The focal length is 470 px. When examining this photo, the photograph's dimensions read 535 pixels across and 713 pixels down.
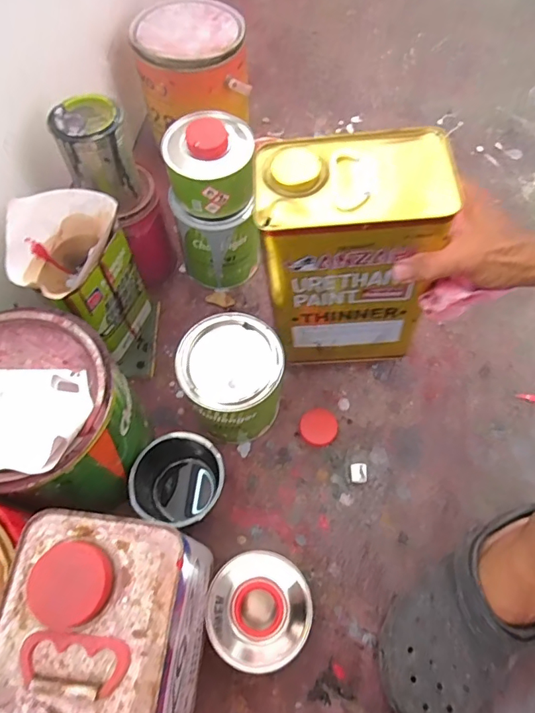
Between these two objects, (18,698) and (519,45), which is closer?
(18,698)

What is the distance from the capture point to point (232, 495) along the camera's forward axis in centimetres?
55.6

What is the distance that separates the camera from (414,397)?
61.0cm

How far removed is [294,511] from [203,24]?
2.196ft

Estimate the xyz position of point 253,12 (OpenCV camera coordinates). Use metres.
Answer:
(-0.028, -0.701, 0.967)

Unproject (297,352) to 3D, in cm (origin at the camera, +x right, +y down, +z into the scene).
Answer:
(3.7, -0.4, 57.6)

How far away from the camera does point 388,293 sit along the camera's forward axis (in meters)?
0.468

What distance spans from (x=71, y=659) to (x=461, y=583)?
35.3cm

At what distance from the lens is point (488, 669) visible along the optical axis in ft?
1.467

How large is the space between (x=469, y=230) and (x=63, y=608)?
423mm

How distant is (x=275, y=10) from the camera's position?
38.10 inches

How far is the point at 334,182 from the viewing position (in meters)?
0.403

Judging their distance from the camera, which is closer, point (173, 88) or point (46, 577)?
point (46, 577)

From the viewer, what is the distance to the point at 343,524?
0.542 metres

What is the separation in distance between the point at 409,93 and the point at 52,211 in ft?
2.185

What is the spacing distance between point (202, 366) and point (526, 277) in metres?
0.317

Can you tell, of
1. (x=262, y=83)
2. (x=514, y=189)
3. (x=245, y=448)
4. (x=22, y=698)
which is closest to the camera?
(x=22, y=698)

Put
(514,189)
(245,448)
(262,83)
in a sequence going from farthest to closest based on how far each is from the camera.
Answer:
1. (262,83)
2. (514,189)
3. (245,448)

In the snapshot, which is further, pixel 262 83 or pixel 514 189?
pixel 262 83

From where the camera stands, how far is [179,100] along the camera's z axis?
668 mm

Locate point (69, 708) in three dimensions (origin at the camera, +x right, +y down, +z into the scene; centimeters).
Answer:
(-11.1, 19.7, 26.5)

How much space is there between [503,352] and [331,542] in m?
0.343

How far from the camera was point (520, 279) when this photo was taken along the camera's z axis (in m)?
0.430
